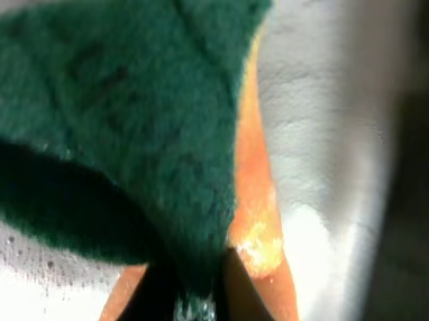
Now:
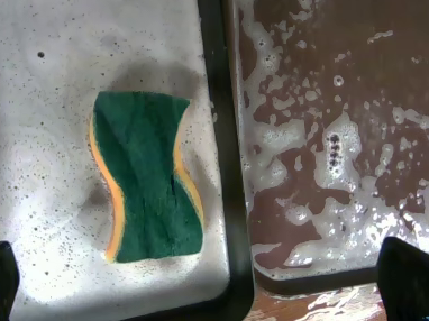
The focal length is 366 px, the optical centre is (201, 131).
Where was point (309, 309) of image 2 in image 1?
out of view
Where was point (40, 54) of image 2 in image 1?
out of view
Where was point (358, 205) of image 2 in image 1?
out of view
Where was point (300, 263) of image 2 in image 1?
out of view
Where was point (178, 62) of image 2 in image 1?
out of view
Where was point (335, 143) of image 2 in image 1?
out of view
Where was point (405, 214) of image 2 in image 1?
out of view
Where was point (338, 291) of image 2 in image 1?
out of view
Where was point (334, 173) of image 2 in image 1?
out of view
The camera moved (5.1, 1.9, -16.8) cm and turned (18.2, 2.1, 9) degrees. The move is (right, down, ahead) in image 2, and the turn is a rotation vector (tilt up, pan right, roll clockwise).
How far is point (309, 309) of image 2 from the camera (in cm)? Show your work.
Same point in image 1: out of view, so can't triangulate
Estimated depth ≈ 30.2 cm
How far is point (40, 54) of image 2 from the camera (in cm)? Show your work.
Same point in image 1: out of view, so can't triangulate
Estimated depth ≈ 26.3 cm
